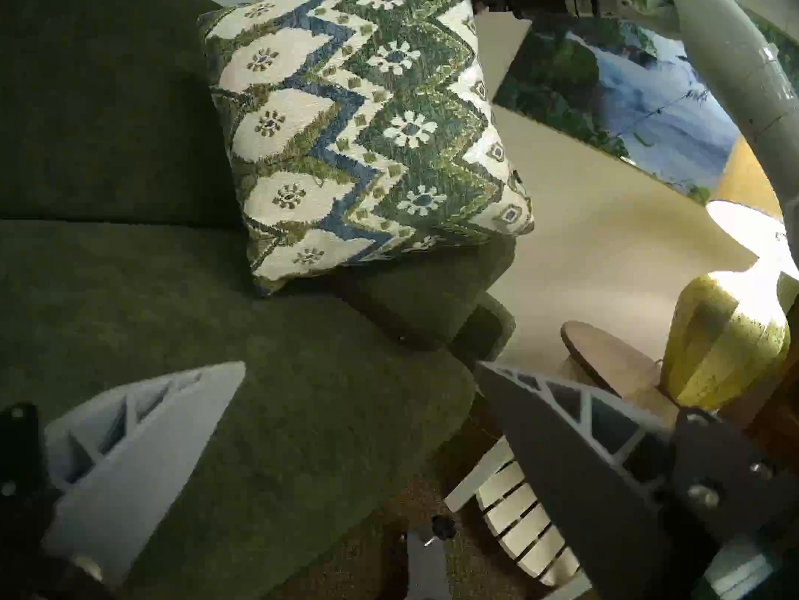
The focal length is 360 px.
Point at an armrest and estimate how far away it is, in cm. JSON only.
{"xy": [420, 307], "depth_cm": 55.9}
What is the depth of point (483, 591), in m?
0.787
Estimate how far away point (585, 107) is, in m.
1.308
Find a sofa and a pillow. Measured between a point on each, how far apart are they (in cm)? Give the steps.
Sofa: pixel (38, 312), depth ≈ 33.3 cm
Pillow: pixel (363, 120), depth ≈ 43.4 cm
Gap in the image plane ≈ 41.4 cm
Depth gap = 43.4 - 33.3 = 10.1 cm
Straight-line distance = sqrt(gap in the image plane^2 + depth gap^2) = sqrt(41.4^2 + 10.1^2) = 42.6 cm
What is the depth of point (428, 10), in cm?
42.2
